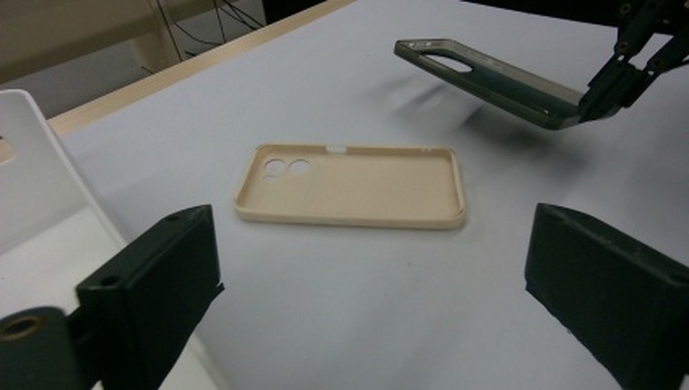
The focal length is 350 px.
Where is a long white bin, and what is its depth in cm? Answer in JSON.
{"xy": [23, 177], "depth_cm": 24.1}
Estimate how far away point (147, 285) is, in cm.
6.4
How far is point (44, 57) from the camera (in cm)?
130.7
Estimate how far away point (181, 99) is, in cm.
39.3
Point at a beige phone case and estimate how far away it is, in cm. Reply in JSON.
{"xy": [353, 186], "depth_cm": 27.9}
